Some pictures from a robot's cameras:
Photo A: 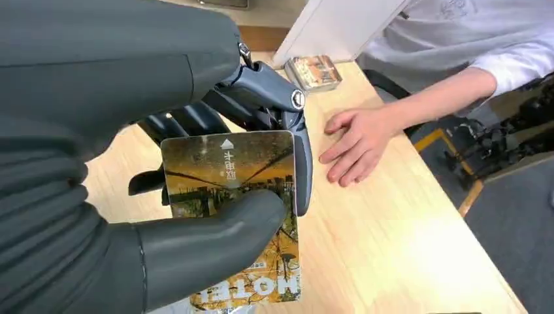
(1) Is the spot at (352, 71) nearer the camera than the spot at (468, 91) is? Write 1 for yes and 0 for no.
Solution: 0
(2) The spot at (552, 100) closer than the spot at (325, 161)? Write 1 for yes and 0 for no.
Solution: 0
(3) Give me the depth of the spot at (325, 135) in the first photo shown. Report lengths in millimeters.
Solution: 434 millimetres
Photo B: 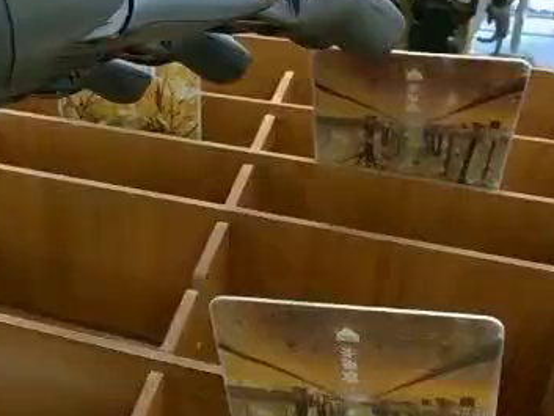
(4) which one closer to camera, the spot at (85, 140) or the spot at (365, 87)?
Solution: The spot at (365, 87)
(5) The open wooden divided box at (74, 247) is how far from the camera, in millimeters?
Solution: 203 millimetres
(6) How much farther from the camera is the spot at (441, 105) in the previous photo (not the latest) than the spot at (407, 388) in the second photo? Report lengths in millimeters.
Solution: 356 millimetres
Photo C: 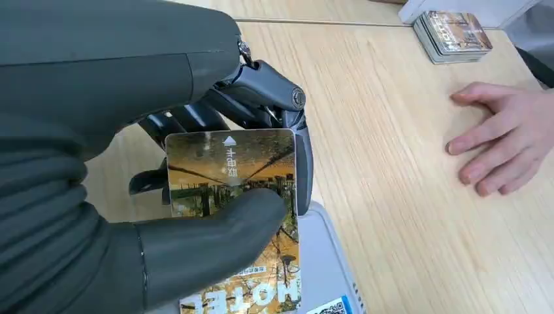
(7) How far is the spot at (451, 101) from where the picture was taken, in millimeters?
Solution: 332 millimetres
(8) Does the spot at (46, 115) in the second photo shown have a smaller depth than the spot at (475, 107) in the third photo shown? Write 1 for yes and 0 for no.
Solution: 1
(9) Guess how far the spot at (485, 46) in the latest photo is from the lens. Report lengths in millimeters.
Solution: 357 millimetres
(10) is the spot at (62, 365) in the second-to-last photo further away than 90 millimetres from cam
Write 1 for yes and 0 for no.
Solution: 1
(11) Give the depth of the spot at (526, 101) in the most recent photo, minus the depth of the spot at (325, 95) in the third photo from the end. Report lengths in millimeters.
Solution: -191 millimetres
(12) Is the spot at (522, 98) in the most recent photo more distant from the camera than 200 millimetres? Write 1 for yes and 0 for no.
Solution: 1
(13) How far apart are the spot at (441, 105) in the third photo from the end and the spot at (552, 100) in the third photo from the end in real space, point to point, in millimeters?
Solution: 1824 millimetres
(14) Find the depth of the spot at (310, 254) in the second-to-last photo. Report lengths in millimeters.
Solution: 185 millimetres
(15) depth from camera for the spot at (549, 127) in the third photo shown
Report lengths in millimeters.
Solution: 291 millimetres
